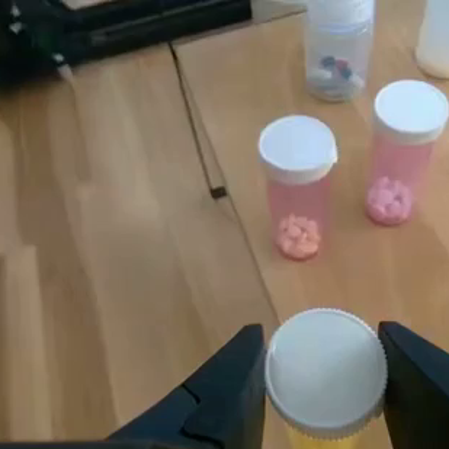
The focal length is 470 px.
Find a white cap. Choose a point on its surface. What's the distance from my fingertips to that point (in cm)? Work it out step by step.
Where the fingertips would meet: pixel (326, 343), depth ≈ 10.9 cm
White cap: pixel (324, 358), depth ≈ 9.6 cm
Forward = object depth - fingertip depth = 9.6 - 10.9 = -1.3 cm
Right of the fingertips ≈ -0.1 cm
Down from the fingertips ≈ 0.1 cm
Total distance = √(forward² + right² + down²) = √((-1.3)² + (-0.1)² + 0.1²) = 1.3 cm
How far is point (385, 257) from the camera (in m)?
0.209
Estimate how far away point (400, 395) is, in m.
0.087
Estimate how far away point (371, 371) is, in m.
0.095
